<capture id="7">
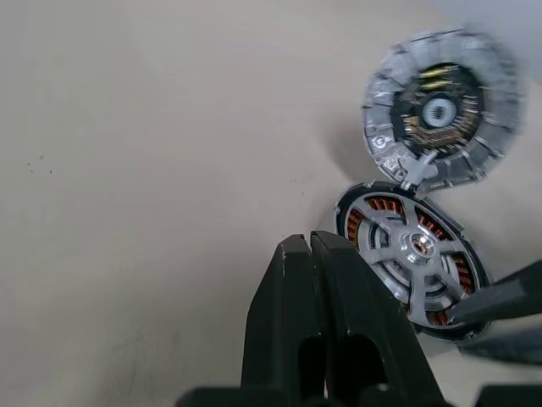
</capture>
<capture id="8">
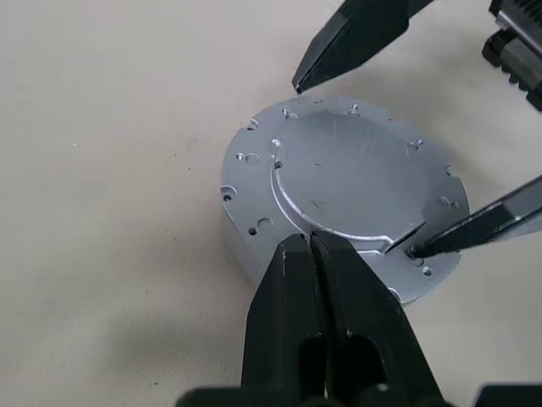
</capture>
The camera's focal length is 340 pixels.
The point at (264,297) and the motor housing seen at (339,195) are 5.3 centimetres apart.
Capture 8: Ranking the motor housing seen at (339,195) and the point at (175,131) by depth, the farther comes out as the point at (175,131).
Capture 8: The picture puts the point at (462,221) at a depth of 9.8 centimetres.
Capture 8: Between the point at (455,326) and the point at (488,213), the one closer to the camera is the point at (488,213).
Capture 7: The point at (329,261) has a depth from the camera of 7.6 centimetres.
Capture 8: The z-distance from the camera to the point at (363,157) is 12.5 centimetres.
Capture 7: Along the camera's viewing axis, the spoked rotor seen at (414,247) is 17.1 centimetres out.
